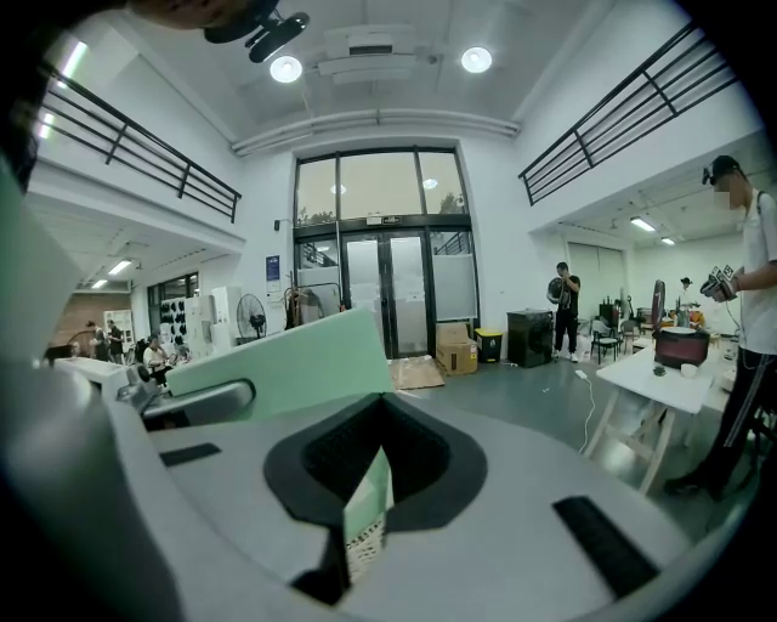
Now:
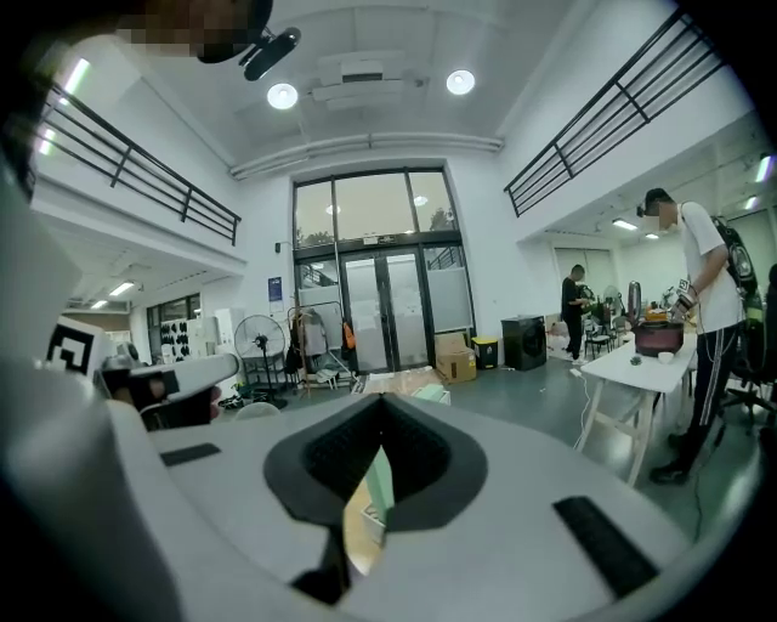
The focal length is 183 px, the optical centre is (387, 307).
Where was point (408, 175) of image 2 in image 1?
[418, 155]
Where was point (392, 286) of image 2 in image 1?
[395, 269]
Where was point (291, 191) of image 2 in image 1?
[294, 168]
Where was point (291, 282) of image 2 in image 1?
[290, 261]
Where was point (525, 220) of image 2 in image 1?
[539, 209]
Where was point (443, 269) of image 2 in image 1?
[450, 255]
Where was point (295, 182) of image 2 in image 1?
[298, 159]
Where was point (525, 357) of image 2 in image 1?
[529, 354]
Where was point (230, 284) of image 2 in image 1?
[228, 263]
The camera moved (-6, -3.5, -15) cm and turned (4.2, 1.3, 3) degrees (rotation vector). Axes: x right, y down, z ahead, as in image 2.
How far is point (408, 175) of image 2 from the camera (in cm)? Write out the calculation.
Same point in image 1: (418, 155)
Lens distortion: too large to triangulate
Depth by eye ≈ 348.7 cm
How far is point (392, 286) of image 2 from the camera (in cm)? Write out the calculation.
Same point in image 1: (395, 269)
Lens distortion: small
Corrected for the turn = (395, 269) rotated by (-4.2, -1.3, -3) degrees = (389, 283)
Parallax in x = 389 − 392 = -3 px, too small to triangulate
Depth by eye ≈ 335.4 cm
